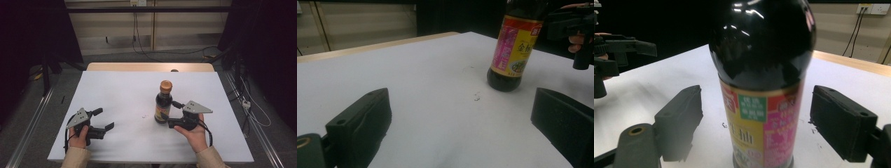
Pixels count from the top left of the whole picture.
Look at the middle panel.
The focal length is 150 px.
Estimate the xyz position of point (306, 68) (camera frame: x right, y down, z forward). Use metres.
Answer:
(-0.259, -0.028, 0.280)

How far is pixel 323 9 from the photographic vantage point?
44.39 inches

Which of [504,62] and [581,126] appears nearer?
[581,126]

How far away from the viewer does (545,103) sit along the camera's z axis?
0.08m

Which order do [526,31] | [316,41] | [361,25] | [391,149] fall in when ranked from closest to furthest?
1. [391,149]
2. [526,31]
3. [316,41]
4. [361,25]

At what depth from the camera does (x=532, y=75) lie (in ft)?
1.21

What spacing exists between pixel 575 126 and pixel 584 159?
0.01m

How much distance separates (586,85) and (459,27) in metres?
1.04

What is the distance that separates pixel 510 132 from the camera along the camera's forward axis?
208mm

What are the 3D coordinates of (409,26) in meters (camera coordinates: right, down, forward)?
(-0.425, -0.681, 1.784)

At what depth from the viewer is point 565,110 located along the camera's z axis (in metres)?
0.07

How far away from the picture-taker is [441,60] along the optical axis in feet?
1.26

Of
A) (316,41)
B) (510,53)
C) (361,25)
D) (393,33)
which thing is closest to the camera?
(510,53)

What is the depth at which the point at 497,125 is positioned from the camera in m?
0.22

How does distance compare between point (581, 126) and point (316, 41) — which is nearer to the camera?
point (581, 126)

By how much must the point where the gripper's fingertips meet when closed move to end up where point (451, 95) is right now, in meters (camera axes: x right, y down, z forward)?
(0.001, 0.012, 0.151)

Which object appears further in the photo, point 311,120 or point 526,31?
point 526,31

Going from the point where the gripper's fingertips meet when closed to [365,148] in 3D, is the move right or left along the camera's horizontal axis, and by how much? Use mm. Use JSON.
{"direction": "left", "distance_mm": 45}

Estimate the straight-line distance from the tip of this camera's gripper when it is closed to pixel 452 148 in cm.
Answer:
9.3

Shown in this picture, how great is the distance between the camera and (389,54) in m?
0.38

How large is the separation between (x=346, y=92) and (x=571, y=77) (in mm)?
505

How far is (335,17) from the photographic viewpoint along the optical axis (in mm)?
1203

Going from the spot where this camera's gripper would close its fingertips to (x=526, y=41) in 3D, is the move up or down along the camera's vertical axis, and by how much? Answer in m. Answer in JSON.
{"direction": "up", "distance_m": 0.077}

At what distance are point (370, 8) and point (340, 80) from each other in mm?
1398

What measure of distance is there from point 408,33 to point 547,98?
6.292 ft

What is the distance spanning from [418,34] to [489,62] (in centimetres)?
141.7

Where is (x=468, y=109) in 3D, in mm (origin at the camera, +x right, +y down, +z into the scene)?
(36, 40, 239)
